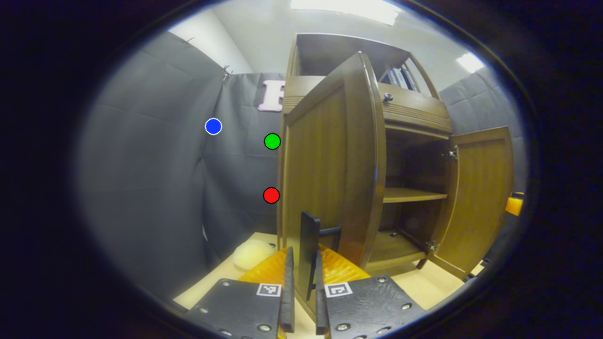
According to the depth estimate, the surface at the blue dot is 7.1 inches from the camera.
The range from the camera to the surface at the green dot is 7.2 inches.
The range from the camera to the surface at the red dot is 7.4 inches.
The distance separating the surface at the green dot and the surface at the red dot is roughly 3.1 inches.
